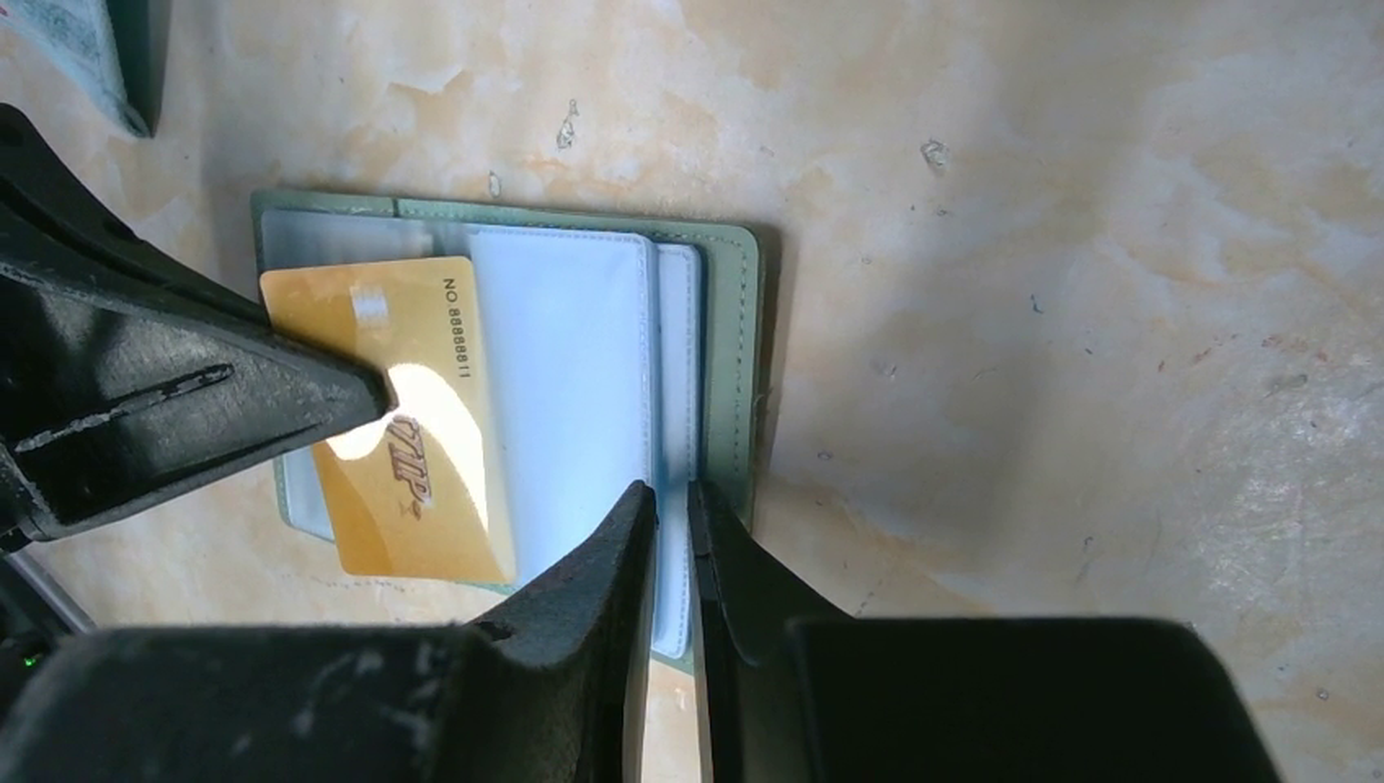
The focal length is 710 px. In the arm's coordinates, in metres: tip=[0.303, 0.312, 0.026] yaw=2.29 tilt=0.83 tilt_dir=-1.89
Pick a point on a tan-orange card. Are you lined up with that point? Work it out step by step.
Tan-orange card: at (410, 477)
Going straight down, the gripper lands at: (684, 487)
Error right in the image ≈ -0.080 m
Error up in the image ≈ -0.007 m
Image right, in the arm's axes = (cos(yaw), sin(yaw)) = (cos(2.29), sin(2.29)) = (-0.659, 0.752)
Image up, in the arm's axes = (-sin(yaw), cos(yaw)) = (-0.752, -0.659)
Move = error right × image right + error up × image up = -0.080 × (-0.659, 0.752) + (-0.007) × (-0.752, -0.659) = (0.058, -0.056) m
Goal = tip + move = (0.303, 0.312) + (0.058, -0.056) = (0.361, 0.256) m
Length of the move = √(0.058² + (-0.056)²) = 0.081 m
Lined up (within 0.02 m)? 0.081 ≥ 0.02, so no
